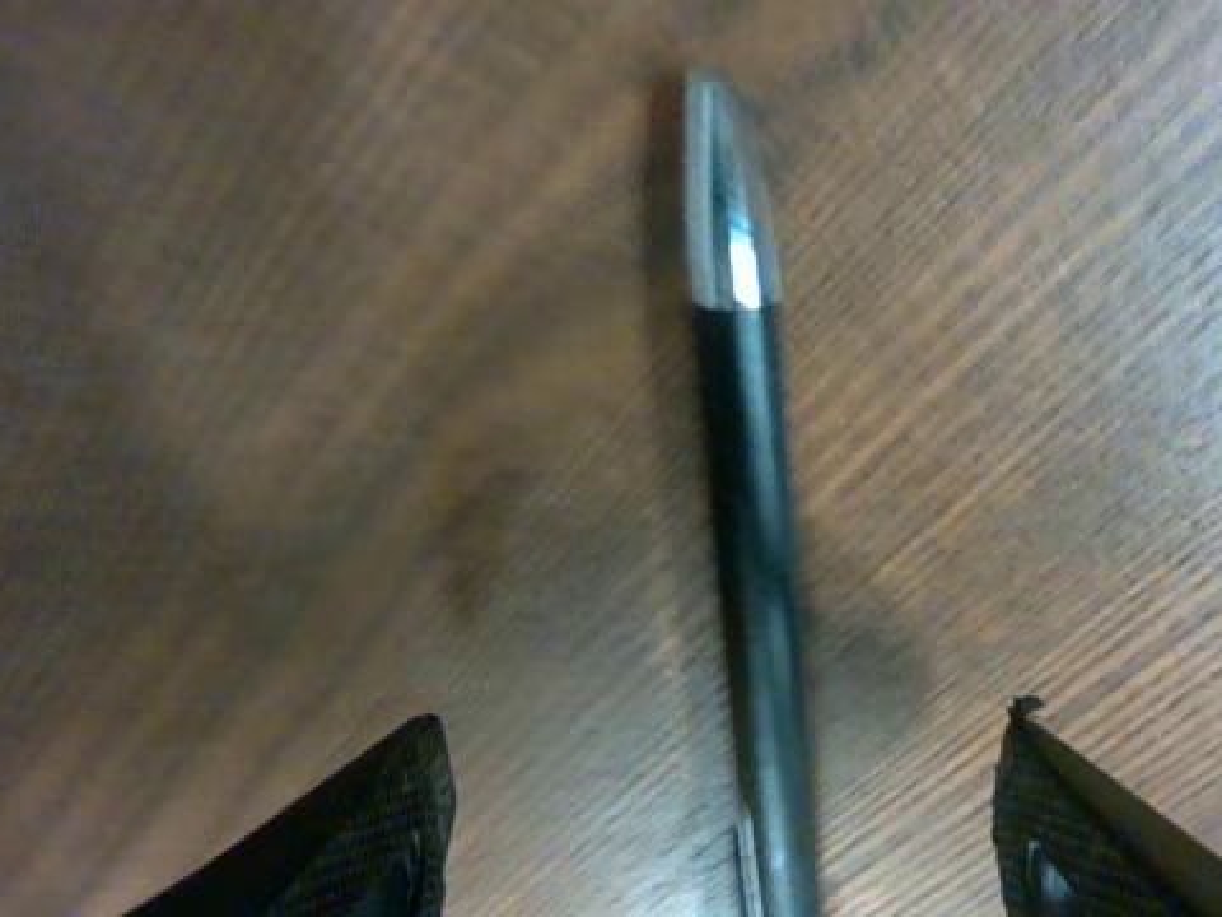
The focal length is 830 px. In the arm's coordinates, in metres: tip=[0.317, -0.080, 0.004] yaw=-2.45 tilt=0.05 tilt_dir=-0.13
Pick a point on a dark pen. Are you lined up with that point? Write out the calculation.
Dark pen: pixel (724, 187)
Where the gripper would land: (727, 690)
Offset right in the image ~ -0.001 m
Offset up in the image ~ 0.062 m
Image right, in the arm's axes = (cos(yaw), sin(yaw)) = (cos(-2.45), sin(-2.45)) = (-0.770, -0.638)
Image up, in the arm's axes = (-sin(yaw), cos(yaw)) = (0.638, -0.770)
Move = offset right * image right + offset up * image up = -0.001 * (-0.770, -0.638) + 0.062 * (0.638, -0.770) = (0.040, -0.047) m
Goal = tip + move = (0.317, -0.080) + (0.040, -0.047) = (0.357, -0.127) m
Distance to move = sqrt(0.040**2 + (-0.047)**2) = 0.062 m
Lined up (within 0.02 m)? 0.062 >= 0.02, so no
